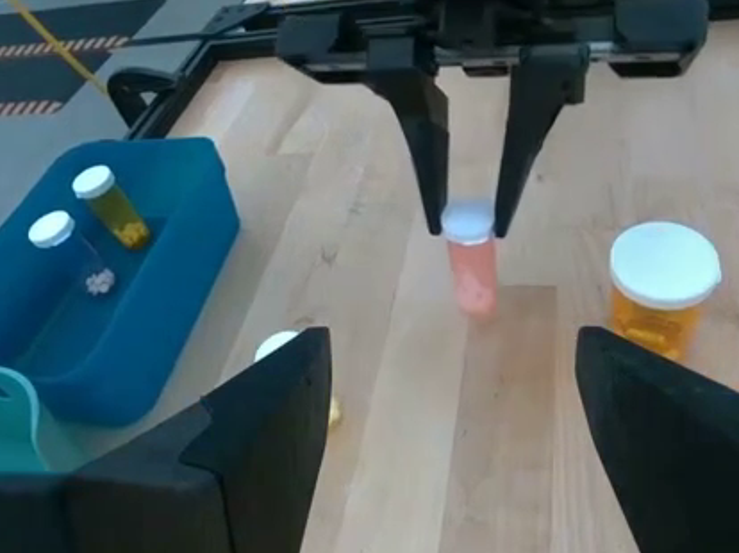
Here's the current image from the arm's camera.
<question>The blue bin at <33, 341> is the goal: which vertical direction on screen gets the slim pink-tinted bottle there?</question>
<answer>down</answer>
<question>Should the blue bin at <33, 341> go left or right if it is to be horizontally centred in this photo?</question>
<answer>right</answer>
<question>If the robot picked up the slim pink-tinted bottle, would it need to carry it left or right to reach the blue bin at <33, 341>?</question>
<answer>left</answer>
